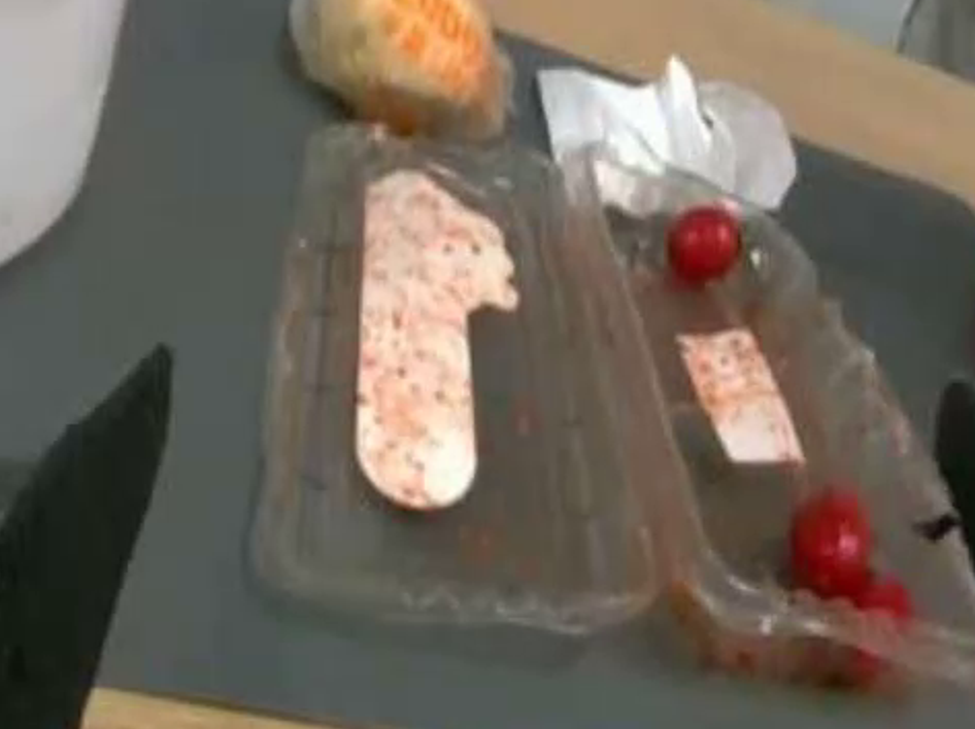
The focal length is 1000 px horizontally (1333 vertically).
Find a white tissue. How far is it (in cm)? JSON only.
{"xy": [718, 132], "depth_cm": 44.3}
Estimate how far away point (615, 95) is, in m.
0.49
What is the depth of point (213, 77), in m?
0.41
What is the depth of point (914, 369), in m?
0.45
